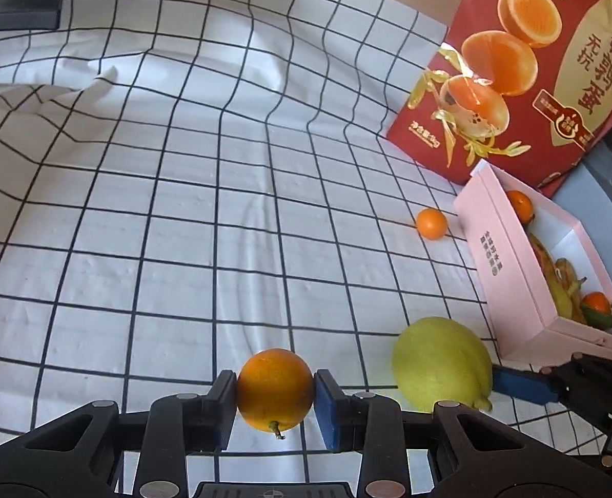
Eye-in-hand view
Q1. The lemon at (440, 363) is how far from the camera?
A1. 201 millimeters

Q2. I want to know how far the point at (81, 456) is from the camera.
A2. 59 millimeters

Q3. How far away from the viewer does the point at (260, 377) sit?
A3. 130 millimeters

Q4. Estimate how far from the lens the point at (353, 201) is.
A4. 346 millimeters

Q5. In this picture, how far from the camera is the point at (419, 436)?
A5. 86 millimeters

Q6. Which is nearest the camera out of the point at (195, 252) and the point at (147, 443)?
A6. the point at (147, 443)

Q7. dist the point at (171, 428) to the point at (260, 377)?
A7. 56 millimeters

